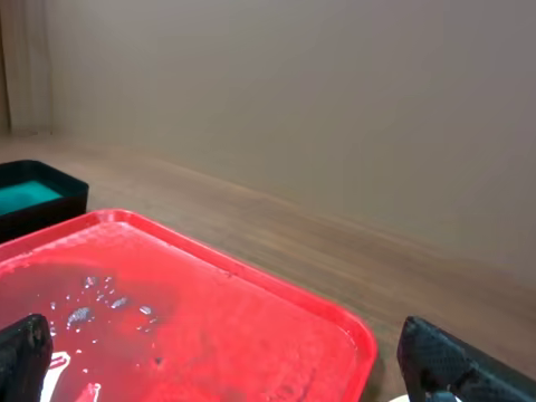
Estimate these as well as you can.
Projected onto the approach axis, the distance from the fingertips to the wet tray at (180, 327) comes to 19.8 cm.
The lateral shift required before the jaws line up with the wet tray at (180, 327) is 4.6 cm to the left.
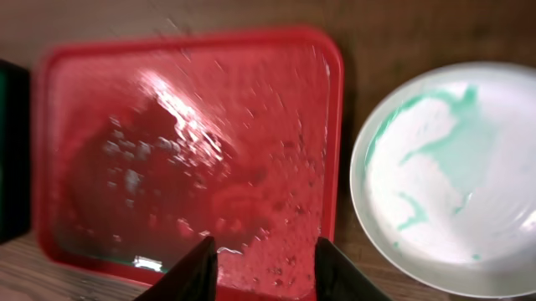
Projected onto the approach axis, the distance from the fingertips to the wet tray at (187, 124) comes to 23.1 cm.
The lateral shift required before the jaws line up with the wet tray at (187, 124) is 9.4 cm to the left.
